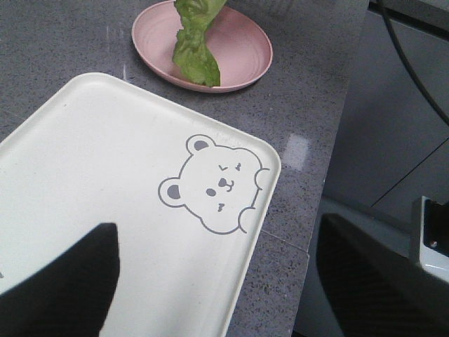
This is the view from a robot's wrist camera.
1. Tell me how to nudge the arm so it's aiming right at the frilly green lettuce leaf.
You'd go 2.3 cm left and 2.6 cm up.
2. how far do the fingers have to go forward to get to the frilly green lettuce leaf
That'd be 34.0 cm.
